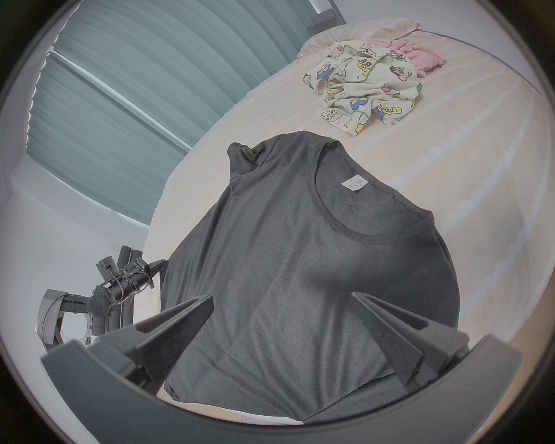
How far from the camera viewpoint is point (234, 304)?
0.206 meters

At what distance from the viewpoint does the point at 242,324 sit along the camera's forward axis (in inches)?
7.24

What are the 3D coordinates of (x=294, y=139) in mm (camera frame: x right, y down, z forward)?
(33, -159, 265)

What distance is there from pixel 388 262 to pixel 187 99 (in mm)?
1689

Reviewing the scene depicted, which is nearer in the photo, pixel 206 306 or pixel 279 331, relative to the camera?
pixel 206 306

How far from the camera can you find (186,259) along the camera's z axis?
1.117ft

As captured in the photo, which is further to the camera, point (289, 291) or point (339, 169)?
point (339, 169)

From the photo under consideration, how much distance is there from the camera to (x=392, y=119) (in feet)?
0.552

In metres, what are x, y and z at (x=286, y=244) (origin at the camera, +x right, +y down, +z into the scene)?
(0.013, 0.030, 0.200)

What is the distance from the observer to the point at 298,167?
0.241 m

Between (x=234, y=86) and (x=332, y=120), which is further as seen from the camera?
(x=234, y=86)

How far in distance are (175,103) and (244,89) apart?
2.094ft

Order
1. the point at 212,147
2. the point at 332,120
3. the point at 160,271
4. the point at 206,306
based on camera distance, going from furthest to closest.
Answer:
the point at 212,147, the point at 160,271, the point at 332,120, the point at 206,306

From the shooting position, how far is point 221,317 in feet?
0.688

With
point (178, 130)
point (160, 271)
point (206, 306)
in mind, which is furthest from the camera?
point (178, 130)

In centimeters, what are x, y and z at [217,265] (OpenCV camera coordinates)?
(-11.1, 8.1, 26.3)

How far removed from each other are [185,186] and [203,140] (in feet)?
1.588

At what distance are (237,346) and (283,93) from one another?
2.402ft

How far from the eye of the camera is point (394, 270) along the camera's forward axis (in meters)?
0.118

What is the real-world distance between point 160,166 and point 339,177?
194.8cm

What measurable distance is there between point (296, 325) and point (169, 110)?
174.7 centimetres

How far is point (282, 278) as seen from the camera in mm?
184

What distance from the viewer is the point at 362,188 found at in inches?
6.78
